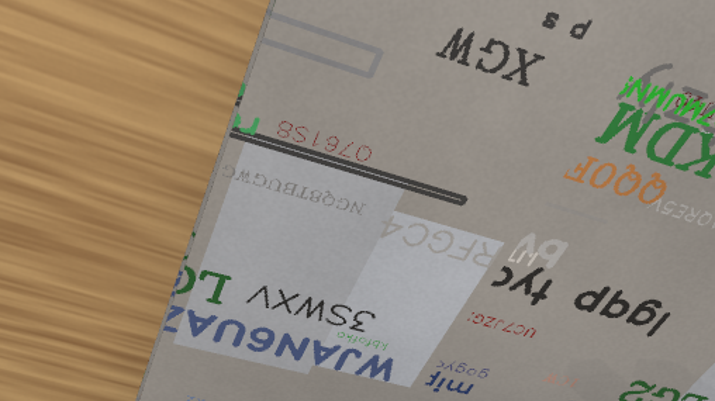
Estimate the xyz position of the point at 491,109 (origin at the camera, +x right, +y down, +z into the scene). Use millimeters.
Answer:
(20, -14, 127)

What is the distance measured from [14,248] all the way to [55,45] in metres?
0.045

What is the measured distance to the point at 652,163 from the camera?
5.26 inches

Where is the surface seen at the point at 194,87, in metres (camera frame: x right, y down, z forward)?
(-0.026, -0.018, 0.135)

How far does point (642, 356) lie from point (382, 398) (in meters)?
0.053

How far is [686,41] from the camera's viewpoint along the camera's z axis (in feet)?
0.393

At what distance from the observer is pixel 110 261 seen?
0.521 ft

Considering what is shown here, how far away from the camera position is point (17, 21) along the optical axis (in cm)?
12.8

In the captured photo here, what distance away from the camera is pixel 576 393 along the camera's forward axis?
6.69 inches

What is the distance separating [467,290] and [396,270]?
0.014 m

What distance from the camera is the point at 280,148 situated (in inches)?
5.14

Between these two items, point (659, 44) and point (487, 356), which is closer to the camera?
point (659, 44)

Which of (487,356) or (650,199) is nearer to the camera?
(650,199)

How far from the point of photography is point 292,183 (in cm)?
13.5

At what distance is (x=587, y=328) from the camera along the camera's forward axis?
0.158 meters

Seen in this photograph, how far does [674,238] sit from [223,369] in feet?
0.289
